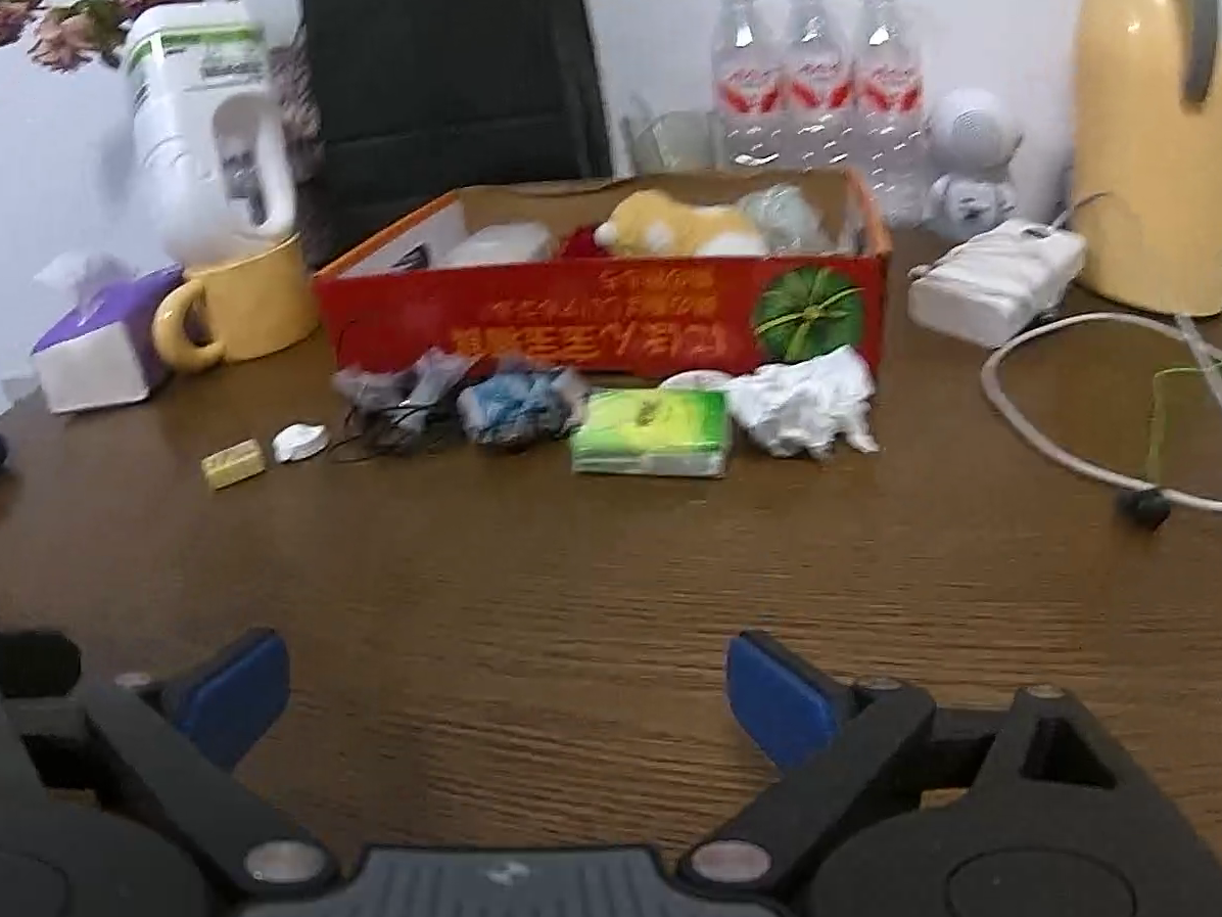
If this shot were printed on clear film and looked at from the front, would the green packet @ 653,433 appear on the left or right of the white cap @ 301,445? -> right
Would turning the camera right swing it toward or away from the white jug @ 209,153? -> away from
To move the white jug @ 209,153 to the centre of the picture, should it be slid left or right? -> right
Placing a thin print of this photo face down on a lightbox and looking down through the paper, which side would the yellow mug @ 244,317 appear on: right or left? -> right
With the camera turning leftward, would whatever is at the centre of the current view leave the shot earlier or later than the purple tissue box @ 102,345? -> earlier
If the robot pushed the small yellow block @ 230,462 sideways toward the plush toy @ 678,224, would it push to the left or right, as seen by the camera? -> right
